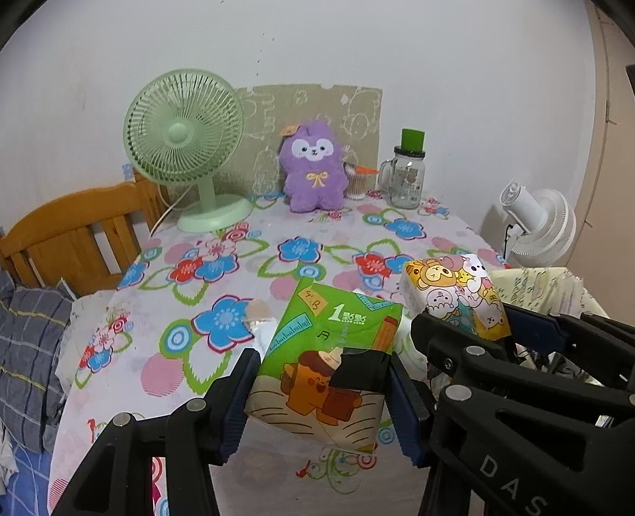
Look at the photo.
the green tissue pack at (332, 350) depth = 4.0 in
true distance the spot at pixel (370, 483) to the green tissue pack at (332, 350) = 6.0 in
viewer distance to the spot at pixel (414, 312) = 5.1 in
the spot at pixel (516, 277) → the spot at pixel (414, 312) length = 7.5 in
